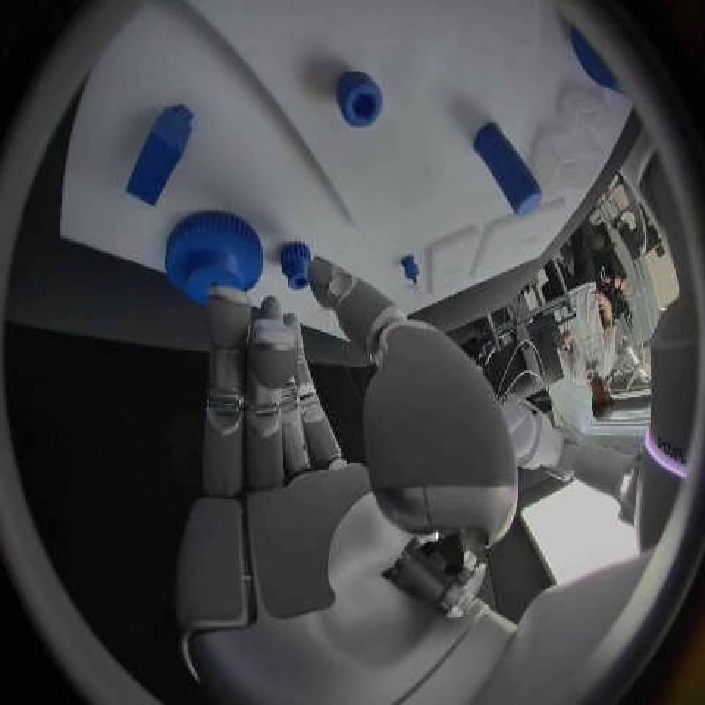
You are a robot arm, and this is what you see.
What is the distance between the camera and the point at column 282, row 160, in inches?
Roughly 2.8 in from the viewpoint.
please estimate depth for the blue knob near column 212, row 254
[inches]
Close to 3.3 in.
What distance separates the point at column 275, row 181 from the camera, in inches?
The depth is 3.1 in.
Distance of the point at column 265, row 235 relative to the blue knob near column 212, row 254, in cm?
Somewhere around 3.5 cm.
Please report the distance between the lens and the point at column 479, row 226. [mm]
The camera is 147 mm from the point at column 479, row 226.
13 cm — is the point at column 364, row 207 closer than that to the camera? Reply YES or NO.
YES
